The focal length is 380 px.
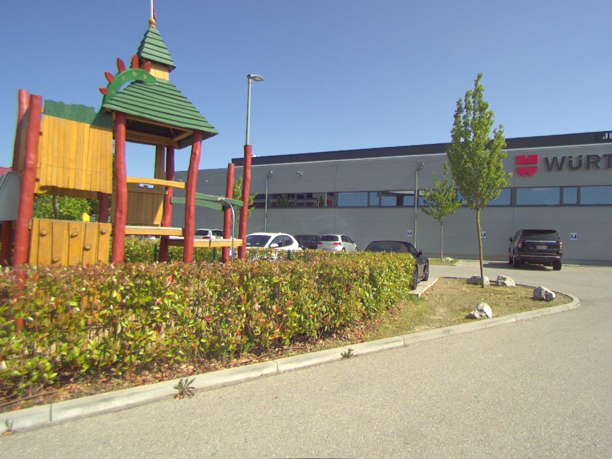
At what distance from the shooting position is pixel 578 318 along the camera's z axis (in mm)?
6806

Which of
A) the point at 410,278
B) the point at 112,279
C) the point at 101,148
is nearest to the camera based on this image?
the point at 112,279

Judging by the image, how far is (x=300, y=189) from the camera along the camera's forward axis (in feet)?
97.9

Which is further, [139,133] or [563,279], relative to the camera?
[563,279]

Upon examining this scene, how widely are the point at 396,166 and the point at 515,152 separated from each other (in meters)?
7.47

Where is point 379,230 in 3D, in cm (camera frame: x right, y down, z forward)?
(531, 10, 2692)

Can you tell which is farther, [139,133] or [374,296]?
[139,133]

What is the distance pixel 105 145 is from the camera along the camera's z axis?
6.07 meters

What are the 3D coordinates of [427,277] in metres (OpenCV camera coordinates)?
(4.14, 1.58, 12.68)

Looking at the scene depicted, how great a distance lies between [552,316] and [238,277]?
6.20m

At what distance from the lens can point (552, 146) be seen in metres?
22.5

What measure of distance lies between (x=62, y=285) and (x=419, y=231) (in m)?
24.6

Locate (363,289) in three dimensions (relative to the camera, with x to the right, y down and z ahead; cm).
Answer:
(84, 85, 550)

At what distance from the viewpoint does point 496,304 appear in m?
8.11

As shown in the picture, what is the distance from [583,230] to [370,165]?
45.0ft

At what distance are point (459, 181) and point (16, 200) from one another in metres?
10.4

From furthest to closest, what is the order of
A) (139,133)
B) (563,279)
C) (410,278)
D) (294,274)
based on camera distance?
(563,279), (410,278), (139,133), (294,274)

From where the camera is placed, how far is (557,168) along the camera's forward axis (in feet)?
73.3

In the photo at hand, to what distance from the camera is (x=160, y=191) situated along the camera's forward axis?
7893 mm

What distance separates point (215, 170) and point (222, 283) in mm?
30323

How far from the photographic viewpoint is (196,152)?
6.93 m

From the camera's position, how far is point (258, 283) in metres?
4.38
